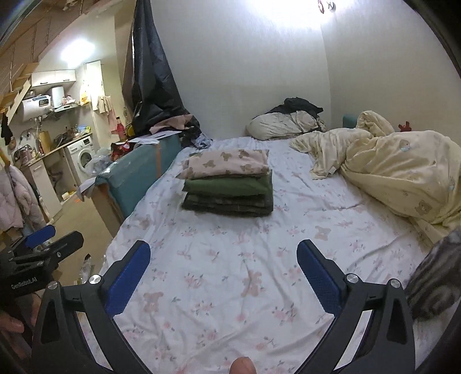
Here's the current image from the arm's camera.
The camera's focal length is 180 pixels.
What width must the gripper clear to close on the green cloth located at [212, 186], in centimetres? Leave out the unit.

6.5

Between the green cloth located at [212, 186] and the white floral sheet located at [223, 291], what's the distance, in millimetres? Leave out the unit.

324

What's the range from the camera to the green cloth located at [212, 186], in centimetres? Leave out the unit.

56.9

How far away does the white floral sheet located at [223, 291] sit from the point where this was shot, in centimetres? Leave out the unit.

36.6

